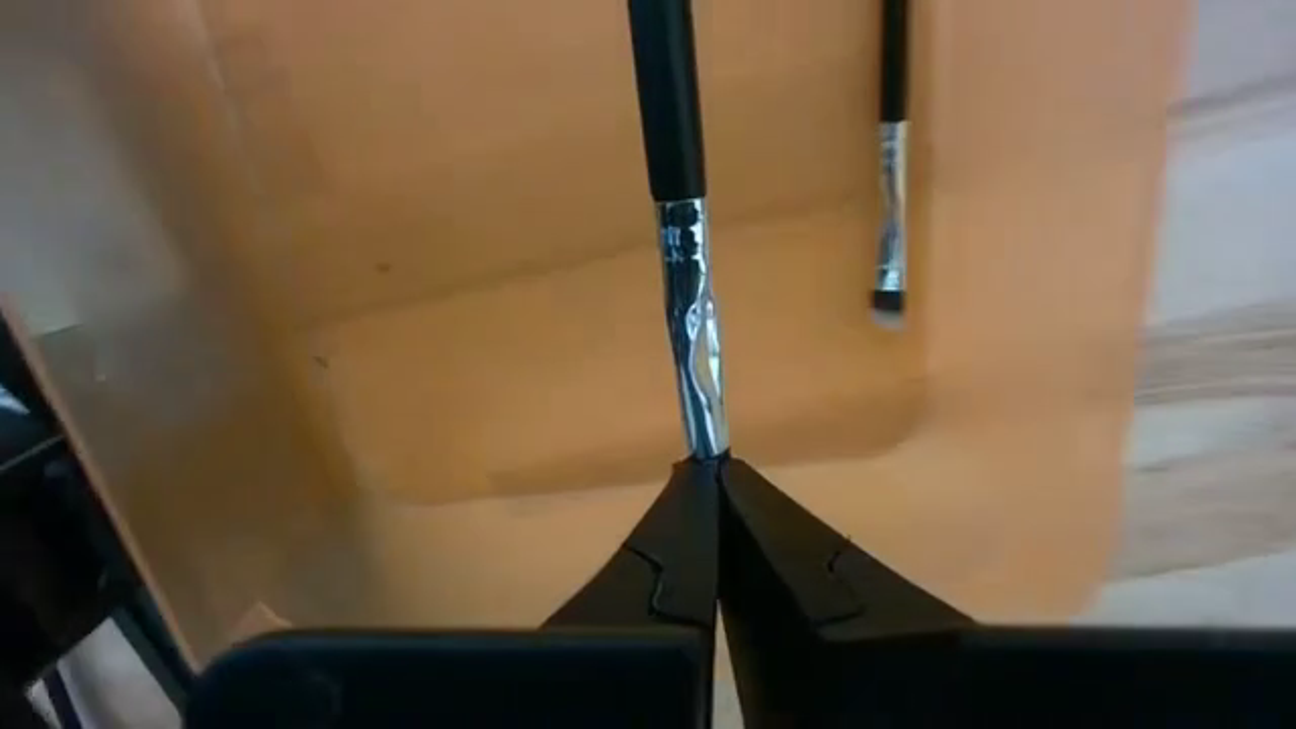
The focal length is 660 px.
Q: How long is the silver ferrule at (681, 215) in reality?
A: 40 mm.
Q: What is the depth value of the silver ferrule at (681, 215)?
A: 102 mm.
